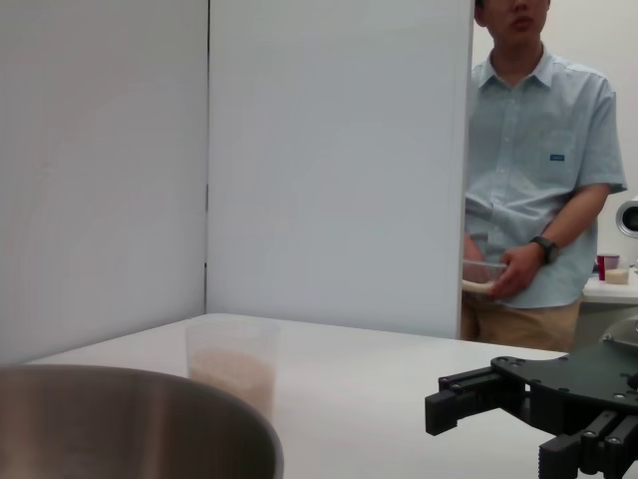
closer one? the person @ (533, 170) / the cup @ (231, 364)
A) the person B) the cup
B)
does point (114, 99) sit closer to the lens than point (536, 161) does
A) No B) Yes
B)
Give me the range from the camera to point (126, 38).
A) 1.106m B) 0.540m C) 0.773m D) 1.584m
C)
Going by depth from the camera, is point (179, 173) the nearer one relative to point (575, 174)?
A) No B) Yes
B)
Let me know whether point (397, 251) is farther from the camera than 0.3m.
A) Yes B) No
A)
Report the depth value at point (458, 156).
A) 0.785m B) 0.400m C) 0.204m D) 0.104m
A)
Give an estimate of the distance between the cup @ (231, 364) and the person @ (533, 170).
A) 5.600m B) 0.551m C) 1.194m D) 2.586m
C)
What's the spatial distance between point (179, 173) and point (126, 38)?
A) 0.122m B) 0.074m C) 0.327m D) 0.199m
D)
